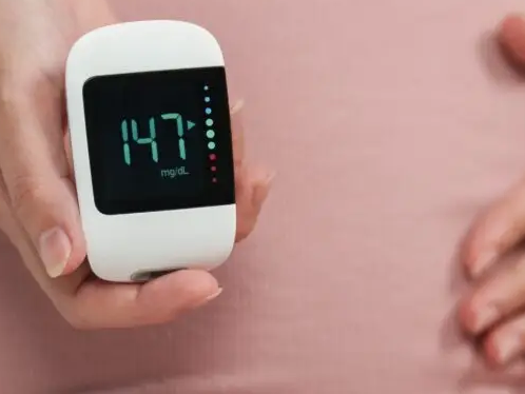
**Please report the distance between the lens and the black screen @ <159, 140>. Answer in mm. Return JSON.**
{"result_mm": 577}

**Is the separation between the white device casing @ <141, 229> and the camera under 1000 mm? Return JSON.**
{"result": true}

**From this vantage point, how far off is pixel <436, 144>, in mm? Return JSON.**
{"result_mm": 670}

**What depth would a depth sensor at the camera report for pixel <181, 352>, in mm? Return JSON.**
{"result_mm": 631}

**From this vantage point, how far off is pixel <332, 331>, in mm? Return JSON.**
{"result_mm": 642}

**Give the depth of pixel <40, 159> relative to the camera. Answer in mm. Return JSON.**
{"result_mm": 565}

